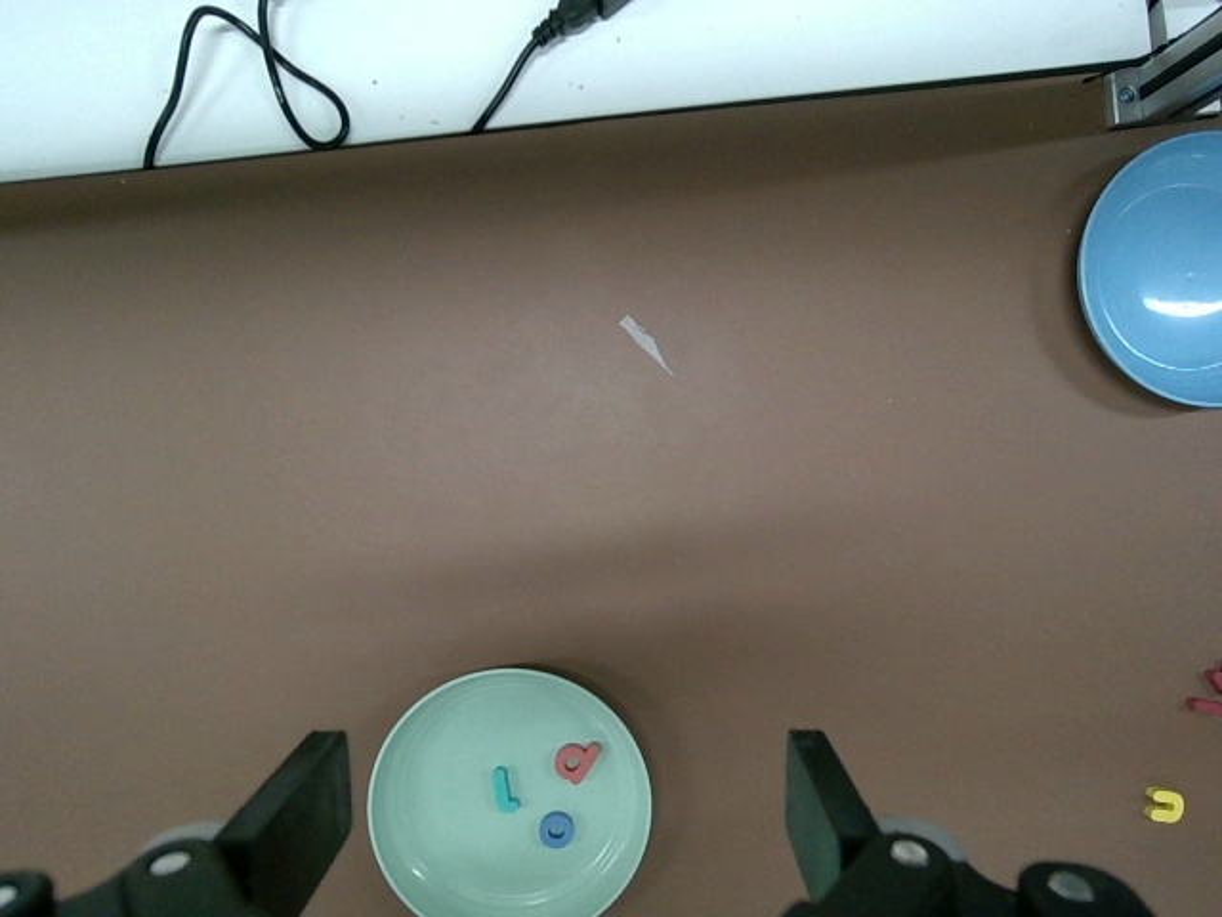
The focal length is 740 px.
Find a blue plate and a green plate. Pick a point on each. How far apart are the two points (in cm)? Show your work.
Blue plate: pixel (1152, 239), depth ≈ 54.9 cm
Green plate: pixel (482, 831), depth ≈ 53.1 cm
Difference across the image ≈ 66.0 cm
Depth difference = 54.9 - 53.1 = 1.8 cm
Distance = √(difference across the image² + depth difference²) = √(66.0² + 1.8²) = 66.0 cm
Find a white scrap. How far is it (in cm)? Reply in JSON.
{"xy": [631, 325], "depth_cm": 54.1}
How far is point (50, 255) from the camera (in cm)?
52.8
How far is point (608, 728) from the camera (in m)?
0.526
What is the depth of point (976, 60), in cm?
54.7
